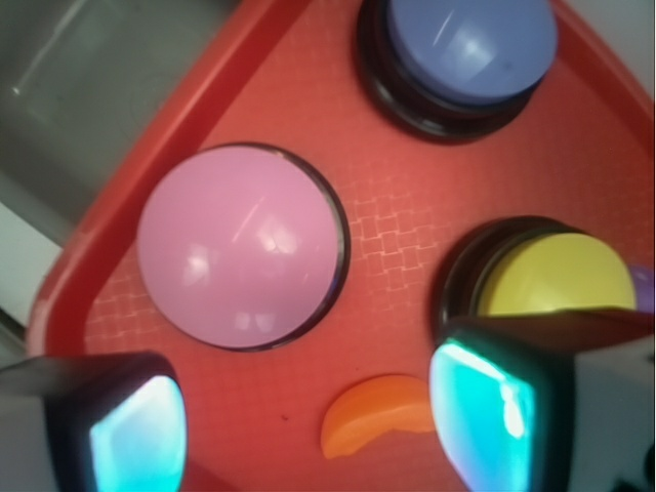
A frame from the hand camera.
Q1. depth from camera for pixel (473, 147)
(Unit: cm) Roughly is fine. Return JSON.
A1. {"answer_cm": 15}

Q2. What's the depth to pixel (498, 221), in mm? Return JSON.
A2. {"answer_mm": 142}

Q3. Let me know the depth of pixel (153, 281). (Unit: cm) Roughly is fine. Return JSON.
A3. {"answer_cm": 11}

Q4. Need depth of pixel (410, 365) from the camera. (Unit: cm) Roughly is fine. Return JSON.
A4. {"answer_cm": 15}

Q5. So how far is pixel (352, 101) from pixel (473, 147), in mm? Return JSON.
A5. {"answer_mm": 60}

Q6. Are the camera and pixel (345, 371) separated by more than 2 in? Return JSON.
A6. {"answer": true}

